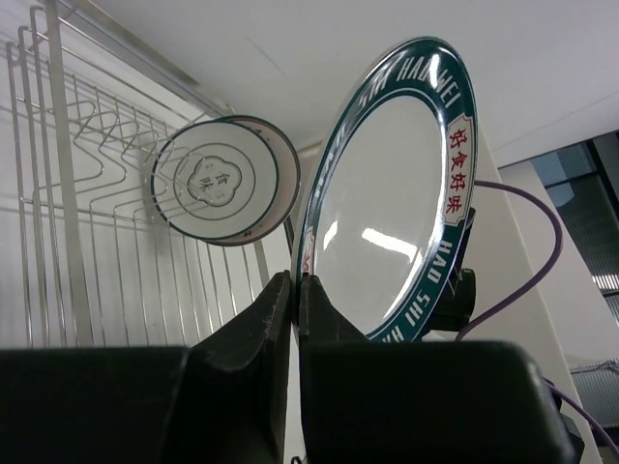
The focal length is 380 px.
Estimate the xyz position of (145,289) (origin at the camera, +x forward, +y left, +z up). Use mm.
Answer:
(482, 214, -73)

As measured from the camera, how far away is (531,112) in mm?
1207

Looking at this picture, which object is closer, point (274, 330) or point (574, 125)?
point (274, 330)

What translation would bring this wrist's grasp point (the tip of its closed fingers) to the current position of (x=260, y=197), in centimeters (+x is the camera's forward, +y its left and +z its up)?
(38.8, 6.7, 6.8)

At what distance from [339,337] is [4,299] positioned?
1.227ft

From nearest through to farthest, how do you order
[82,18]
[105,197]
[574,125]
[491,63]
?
[105,197], [82,18], [491,63], [574,125]

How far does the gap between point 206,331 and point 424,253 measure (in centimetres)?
40.7

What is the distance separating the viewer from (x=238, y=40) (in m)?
0.69

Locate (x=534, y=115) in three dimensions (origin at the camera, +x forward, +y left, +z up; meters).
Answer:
(1.236, -0.729, 0.386)

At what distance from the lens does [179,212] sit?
0.53 m

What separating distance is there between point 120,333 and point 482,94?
1056 millimetres

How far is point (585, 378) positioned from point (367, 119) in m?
2.63

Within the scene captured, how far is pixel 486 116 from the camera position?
1185 millimetres

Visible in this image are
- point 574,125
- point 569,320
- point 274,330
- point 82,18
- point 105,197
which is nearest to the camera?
point 274,330

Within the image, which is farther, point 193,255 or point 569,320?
point 569,320

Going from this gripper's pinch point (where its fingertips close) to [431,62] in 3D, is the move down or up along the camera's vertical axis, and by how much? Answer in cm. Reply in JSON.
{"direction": "up", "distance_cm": 10.4}

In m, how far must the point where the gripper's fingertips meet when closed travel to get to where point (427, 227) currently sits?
0.15

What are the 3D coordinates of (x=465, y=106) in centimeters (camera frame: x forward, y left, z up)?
(22.5, -9.1, 7.5)

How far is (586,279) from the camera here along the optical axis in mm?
2141

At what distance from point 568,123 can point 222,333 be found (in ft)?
5.37

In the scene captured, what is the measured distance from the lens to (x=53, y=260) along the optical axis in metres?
0.38

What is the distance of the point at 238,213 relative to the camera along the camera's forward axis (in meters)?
0.53

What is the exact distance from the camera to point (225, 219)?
0.53m

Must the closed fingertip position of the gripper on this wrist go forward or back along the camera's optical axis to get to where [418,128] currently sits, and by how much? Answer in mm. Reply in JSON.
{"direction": "forward", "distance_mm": 71}

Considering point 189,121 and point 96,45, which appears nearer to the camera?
point 96,45

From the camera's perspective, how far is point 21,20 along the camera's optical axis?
16.86 inches

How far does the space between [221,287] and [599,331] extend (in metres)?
2.29
